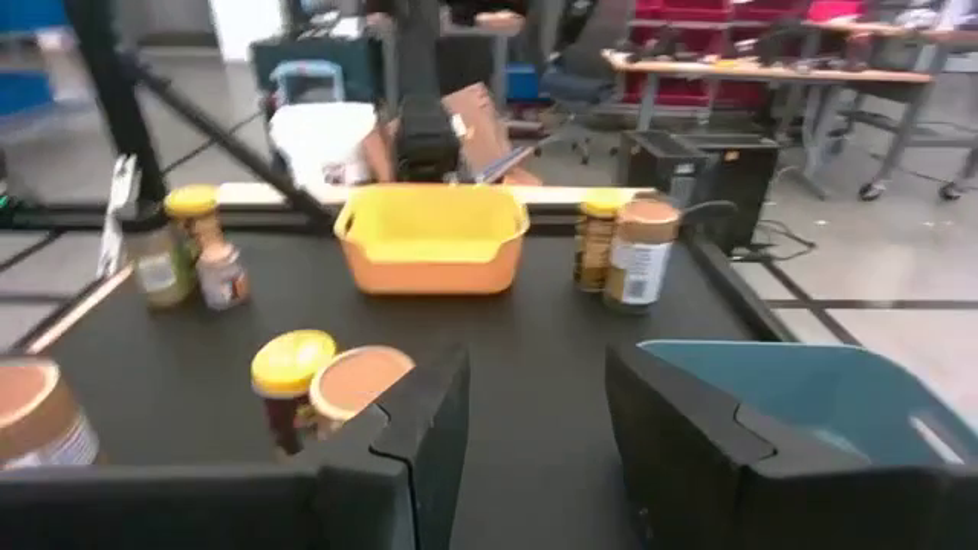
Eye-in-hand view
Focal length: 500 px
Query: With respect to the picture, does the wider tan-topped jar located at [647, 223] head down or up to reach the yellow-lidded jar located at [297, 353]?
A: up B: down
Result: B
Query: Tell me: right or left, which direction moves the gripper toward the yellow-lidded jar located at [297, 353]?
A: right B: left
Result: B
Query: gripper left of the wider tan-topped jar located at [647, 223]?
A: Yes B: No
Result: A
Query: Versus the yellow-lidded jar located at [297, 353], is the wider tan-topped jar located at [647, 223] closer or farther in camera depth?
A: closer B: farther
Result: B
